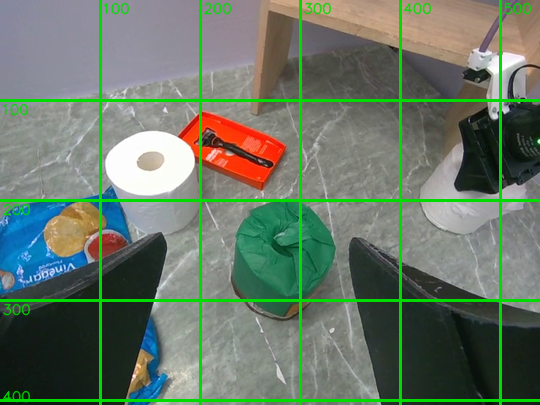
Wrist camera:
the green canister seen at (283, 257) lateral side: right
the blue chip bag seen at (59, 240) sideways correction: left by 10.3 inches
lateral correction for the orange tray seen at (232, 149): left by 2.4 inches
